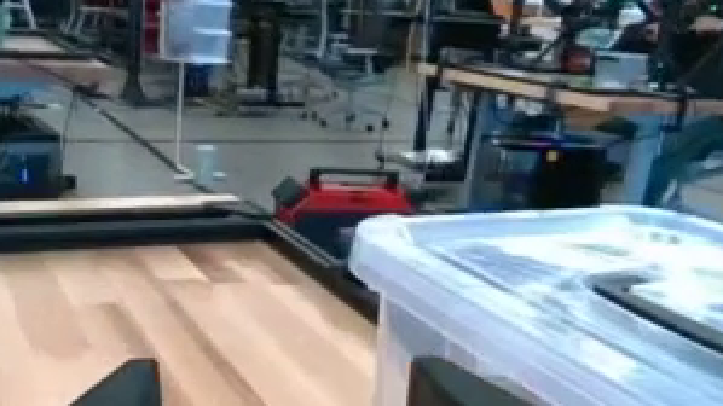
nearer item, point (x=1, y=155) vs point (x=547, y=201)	point (x=1, y=155)
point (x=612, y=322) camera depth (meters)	0.26
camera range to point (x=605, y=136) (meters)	3.46
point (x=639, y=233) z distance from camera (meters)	0.37
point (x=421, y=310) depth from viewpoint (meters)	0.29
